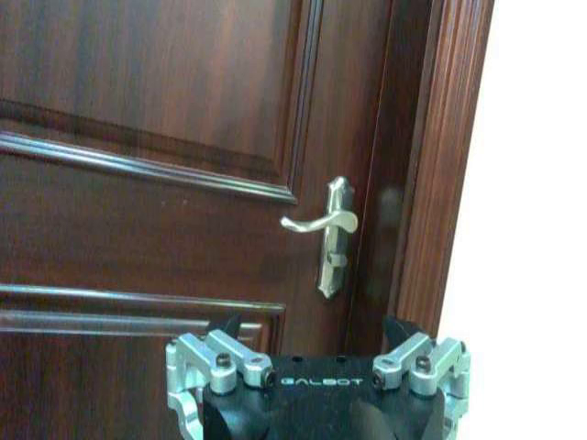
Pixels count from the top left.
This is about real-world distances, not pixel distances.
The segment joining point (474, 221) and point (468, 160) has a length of 6.9 centimetres.
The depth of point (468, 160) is 42.8 centimetres.
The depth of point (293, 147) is 44.8 centimetres.
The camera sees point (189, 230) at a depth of 41.4 centimetres.
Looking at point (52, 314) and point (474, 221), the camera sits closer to point (52, 314).
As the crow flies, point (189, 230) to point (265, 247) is 11.0 centimetres.
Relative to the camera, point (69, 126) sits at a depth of 35.8 centimetres.
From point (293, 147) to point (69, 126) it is 28.4 centimetres.
